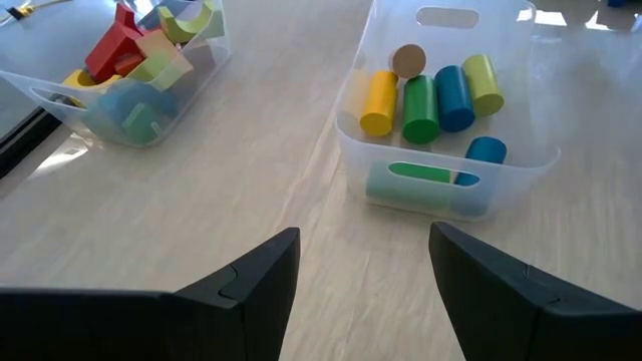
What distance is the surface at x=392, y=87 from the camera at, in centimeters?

30.1 cm

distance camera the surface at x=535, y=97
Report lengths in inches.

12.7 in

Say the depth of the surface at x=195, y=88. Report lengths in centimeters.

35.3 cm

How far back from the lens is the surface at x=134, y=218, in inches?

10.9 in

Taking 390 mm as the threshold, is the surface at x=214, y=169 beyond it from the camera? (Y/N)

N

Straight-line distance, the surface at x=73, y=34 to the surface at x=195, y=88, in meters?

0.160 m

